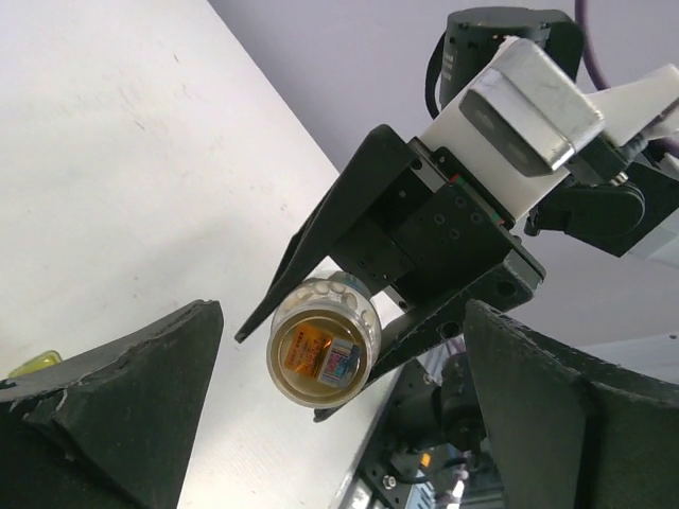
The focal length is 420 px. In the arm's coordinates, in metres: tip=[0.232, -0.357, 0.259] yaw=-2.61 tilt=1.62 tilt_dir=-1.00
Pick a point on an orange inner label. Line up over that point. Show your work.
Orange inner label: pixel (310, 339)
Where the gripper would land: (324, 319)
Offset right in the picture: about 0.001 m
Offset up in the picture: about -0.005 m
Picture right, in the arm's axes = (cos(yaw), sin(yaw)) = (cos(-2.61), sin(-2.61)) = (-0.862, -0.507)
Picture up, in the arm's axes = (-sin(yaw), cos(yaw)) = (0.507, -0.862)
Move = offset right * picture right + offset up * picture up = 0.001 * (-0.862, -0.507) + (-0.005) * (0.507, -0.862) = (-0.003, 0.004) m
Target = tip + move = (0.232, -0.357) + (-0.003, 0.004) = (0.229, -0.353) m
Length of the move = sqrt((-0.003)^2 + 0.004^2) = 0.005 m
Lined up to begin with (within 0.02 m)? 0.005 < 0.02, so yes
